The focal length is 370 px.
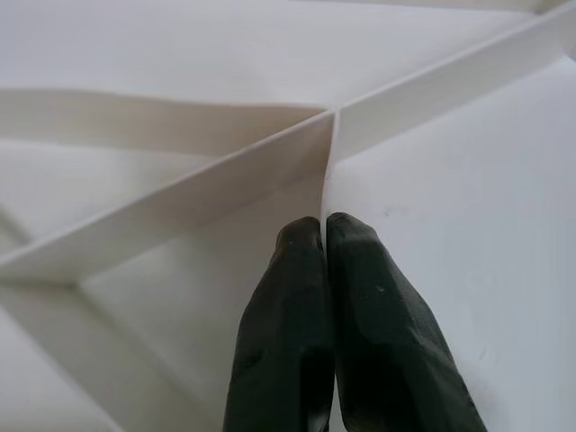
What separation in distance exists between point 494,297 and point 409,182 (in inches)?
1.89

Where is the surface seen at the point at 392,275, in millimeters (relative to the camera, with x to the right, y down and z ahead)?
(19, 11, 68)

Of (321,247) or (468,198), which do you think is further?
(468,198)

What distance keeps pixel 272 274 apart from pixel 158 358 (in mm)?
67

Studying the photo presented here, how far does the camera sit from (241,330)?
0.07 metres

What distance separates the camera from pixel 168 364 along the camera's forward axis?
113 mm

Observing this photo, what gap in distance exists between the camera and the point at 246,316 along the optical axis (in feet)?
0.23

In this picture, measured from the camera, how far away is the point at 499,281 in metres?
0.12

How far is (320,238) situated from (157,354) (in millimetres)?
70

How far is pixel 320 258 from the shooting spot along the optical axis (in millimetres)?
71

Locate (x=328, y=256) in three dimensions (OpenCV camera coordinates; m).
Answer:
(0.008, 0.008, 0.077)

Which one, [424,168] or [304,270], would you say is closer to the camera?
[304,270]

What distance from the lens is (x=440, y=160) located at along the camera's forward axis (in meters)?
0.14

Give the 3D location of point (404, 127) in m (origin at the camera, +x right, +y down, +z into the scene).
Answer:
(0.042, -0.033, 0.135)

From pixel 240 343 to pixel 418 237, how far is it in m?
0.08

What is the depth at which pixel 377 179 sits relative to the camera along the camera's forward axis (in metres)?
0.14

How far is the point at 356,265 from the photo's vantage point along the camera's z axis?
0.224 ft

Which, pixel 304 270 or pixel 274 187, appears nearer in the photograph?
pixel 304 270

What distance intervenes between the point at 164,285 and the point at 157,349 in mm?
20

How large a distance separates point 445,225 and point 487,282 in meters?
0.02

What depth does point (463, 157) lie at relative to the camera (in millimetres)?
133
